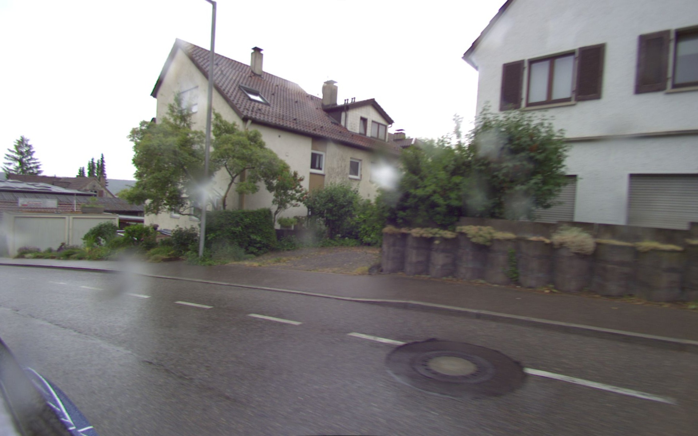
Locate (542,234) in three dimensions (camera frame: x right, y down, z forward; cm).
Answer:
(361, 32, 657)

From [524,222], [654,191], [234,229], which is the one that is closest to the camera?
[524,222]

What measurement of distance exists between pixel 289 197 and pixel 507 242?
29.8 feet

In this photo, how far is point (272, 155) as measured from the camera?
1314 cm

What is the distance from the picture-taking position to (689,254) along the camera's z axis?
527 cm

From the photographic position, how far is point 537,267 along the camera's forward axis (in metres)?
6.28

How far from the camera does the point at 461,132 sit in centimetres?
750

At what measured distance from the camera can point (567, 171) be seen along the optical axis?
7.97 metres

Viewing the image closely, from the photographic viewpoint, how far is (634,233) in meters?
5.74

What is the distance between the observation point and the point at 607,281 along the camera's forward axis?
5.75 metres

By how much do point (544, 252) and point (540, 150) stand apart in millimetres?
1965

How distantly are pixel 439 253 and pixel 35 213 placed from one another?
30.3 m

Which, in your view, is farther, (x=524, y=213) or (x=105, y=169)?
(x=105, y=169)

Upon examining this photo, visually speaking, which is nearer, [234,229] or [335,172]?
[234,229]

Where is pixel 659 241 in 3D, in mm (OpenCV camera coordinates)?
(4713, 355, 5414)

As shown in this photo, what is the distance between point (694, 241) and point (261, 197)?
14.1m

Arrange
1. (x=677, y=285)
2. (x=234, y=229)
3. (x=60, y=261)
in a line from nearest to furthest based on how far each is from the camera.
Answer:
1. (x=677, y=285)
2. (x=234, y=229)
3. (x=60, y=261)

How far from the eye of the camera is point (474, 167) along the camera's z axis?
7976 mm

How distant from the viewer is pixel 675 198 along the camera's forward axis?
7875 millimetres

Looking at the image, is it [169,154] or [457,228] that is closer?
[457,228]

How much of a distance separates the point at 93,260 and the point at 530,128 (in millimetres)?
16110

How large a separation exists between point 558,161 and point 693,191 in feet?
10.6

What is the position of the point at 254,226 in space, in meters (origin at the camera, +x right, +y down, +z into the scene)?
(-3.09, 0.32, 12.54)
